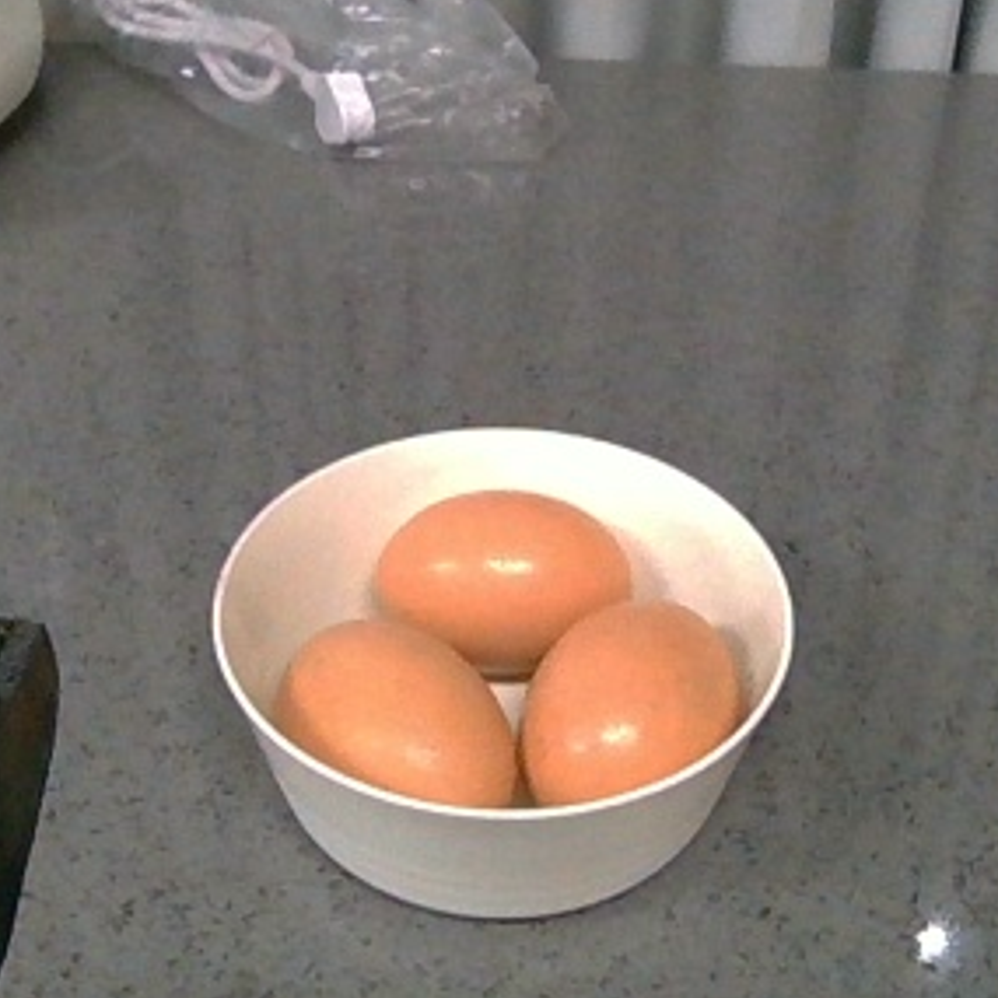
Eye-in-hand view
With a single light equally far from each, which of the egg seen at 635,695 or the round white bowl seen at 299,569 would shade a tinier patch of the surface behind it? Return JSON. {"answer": "the egg"}
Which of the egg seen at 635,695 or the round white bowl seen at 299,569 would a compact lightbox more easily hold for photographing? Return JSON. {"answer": "the egg"}
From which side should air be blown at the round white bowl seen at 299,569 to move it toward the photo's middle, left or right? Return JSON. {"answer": "left"}
